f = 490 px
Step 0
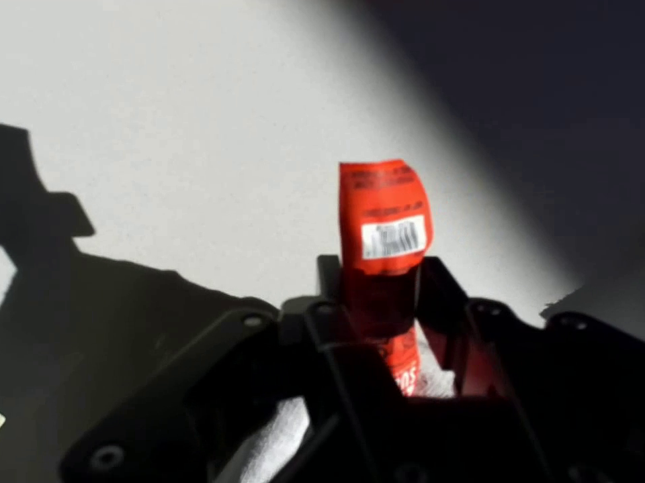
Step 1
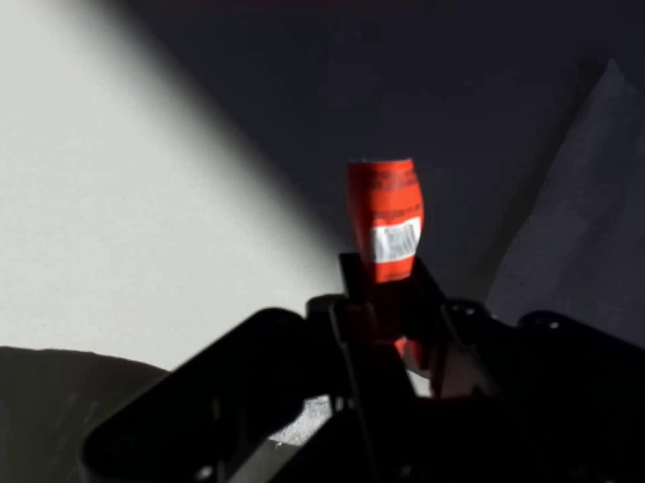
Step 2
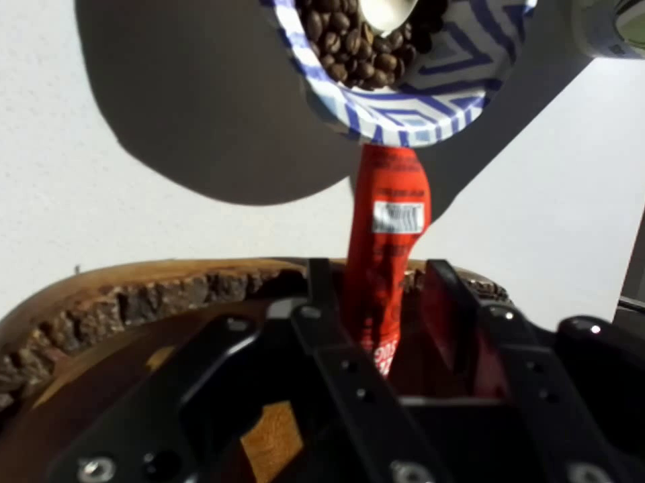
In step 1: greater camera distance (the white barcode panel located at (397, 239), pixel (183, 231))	pixel (183, 231)
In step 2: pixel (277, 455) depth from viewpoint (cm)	22.9
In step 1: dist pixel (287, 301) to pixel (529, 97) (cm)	24.8
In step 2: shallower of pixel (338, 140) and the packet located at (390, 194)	packet located at (390, 194)
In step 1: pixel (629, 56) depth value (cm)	42.8
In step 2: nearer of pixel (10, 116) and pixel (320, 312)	pixel (320, 312)
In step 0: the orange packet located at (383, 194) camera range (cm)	14.7
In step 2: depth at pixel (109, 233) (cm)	17.8
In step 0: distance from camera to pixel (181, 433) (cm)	8.5
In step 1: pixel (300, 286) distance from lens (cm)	33.8
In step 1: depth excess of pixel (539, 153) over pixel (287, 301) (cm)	6.4
